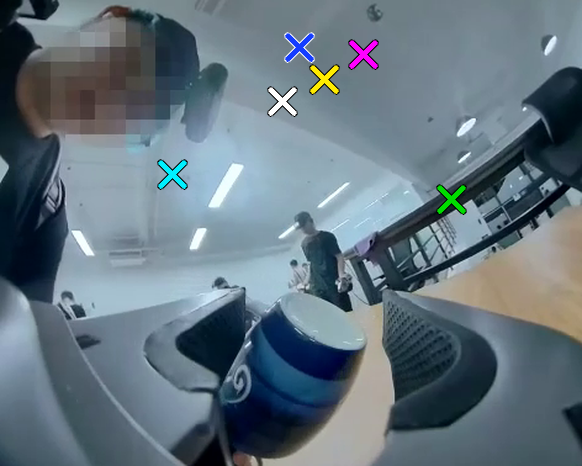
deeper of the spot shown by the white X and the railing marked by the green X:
the spot shown by the white X
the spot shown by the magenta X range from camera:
1.9 meters
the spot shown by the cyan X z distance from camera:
3.1 meters
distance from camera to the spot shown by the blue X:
1.7 meters
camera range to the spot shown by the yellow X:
2.2 meters
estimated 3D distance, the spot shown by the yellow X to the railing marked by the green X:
2.8 meters
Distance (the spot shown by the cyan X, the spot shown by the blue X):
3.0 meters
